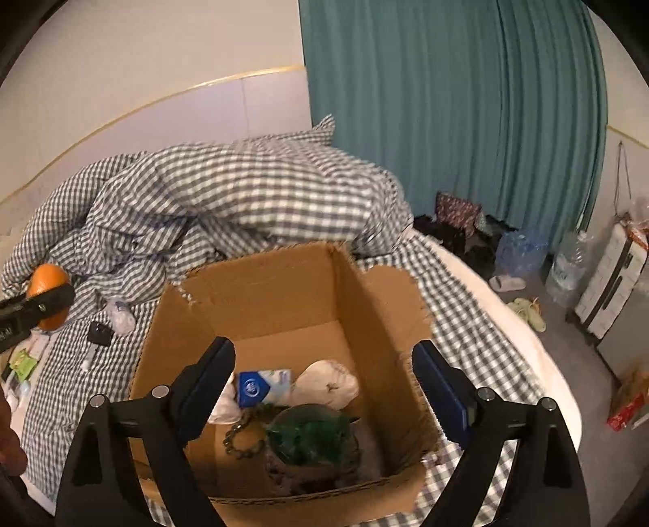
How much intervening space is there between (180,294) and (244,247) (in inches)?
5.14

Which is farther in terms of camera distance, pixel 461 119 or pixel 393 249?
pixel 461 119

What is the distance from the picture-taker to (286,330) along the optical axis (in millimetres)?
400

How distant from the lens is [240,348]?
0.382m

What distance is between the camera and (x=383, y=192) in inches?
15.45

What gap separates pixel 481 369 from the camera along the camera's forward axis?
0.923 ft

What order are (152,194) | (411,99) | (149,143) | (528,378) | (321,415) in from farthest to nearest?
(411,99) → (149,143) → (152,194) → (528,378) → (321,415)

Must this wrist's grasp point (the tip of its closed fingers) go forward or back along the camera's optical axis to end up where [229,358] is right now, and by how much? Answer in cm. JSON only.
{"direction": "back", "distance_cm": 2.4}

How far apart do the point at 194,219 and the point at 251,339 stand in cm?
28.8

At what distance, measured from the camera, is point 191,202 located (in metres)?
0.355

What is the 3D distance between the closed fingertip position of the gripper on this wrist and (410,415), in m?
0.096

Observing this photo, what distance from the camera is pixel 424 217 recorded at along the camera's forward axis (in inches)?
69.90

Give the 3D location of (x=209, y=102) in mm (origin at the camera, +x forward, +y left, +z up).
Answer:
(956, 588, 861)

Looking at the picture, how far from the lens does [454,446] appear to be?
21.5 centimetres

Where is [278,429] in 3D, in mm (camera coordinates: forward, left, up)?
(195, 42, -144)

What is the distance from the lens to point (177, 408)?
6.4cm

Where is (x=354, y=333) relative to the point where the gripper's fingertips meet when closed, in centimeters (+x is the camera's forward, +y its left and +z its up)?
(19.4, -3.7, -4.5)

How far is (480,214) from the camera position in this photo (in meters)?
1.668

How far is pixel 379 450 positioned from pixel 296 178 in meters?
0.362

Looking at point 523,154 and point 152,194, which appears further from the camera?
point 523,154

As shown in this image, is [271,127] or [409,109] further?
[409,109]

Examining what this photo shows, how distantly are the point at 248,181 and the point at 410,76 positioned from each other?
4.932 feet

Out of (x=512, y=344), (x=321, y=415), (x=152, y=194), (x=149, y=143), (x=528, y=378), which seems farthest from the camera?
(x=149, y=143)

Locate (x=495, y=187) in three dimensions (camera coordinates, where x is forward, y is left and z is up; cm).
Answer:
(172.6, -147.6, 73.2)

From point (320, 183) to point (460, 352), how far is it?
321mm

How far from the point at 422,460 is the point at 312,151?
47.4cm

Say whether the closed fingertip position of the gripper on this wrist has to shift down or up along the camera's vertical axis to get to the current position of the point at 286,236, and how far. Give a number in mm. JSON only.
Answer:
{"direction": "up", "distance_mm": 84}
